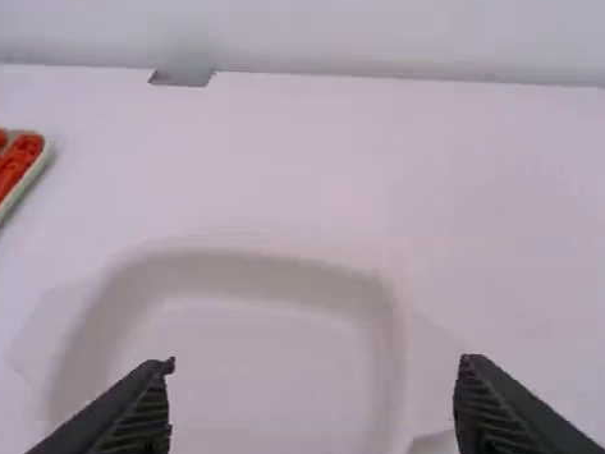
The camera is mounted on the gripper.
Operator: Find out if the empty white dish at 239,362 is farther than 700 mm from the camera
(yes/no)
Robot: no
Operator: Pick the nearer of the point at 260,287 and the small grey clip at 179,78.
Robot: point at 260,287
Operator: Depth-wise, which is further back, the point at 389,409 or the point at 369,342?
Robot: point at 369,342
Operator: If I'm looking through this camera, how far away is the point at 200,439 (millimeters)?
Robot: 276
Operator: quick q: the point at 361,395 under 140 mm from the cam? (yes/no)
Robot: no
